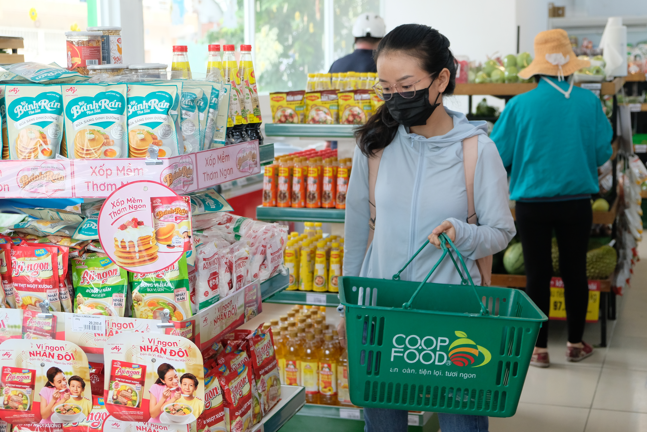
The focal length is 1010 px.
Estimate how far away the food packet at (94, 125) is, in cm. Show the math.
Edges: (94, 84), (94, 158)
Physical size ≈ 16.5 cm
Size in the image = 158 - 84 = 74 px
Depth = focal length × physical size / size in the image = 1010 × 16.5 / 74 = 225.2 cm
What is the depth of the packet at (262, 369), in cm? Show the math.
Edges: (257, 327), (272, 406)
Physical size ≈ 21.1 cm
Size in the image = √((272 - 257)² + (406 - 327)²) = 80 px
Depth = focal length × physical size / size in the image = 1010 × 21.1 / 80 = 266.4 cm
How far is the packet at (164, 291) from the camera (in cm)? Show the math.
Edges: (183, 255), (183, 320)
Physical size ≈ 14.7 cm
Size in the image = 320 - 255 = 65 px
Depth = focal length × physical size / size in the image = 1010 × 14.7 / 65 = 228.4 cm
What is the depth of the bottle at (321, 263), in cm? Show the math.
Edges: (322, 240), (319, 291)
Physical size ≈ 20.4 cm
Size in the image = √((322 - 319)² + (291 - 240)²) = 51 px
Depth = focal length × physical size / size in the image = 1010 × 20.4 / 51 = 404.0 cm
